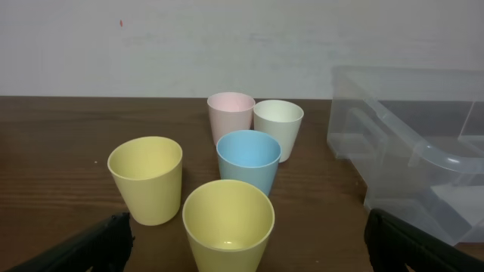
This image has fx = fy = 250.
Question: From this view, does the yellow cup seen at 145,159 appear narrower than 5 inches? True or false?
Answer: True

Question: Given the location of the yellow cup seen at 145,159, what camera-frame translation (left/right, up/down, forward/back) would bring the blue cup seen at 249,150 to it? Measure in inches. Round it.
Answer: Left by 5 inches, down by 0 inches and back by 1 inch

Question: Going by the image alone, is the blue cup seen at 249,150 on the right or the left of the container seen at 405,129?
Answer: Left

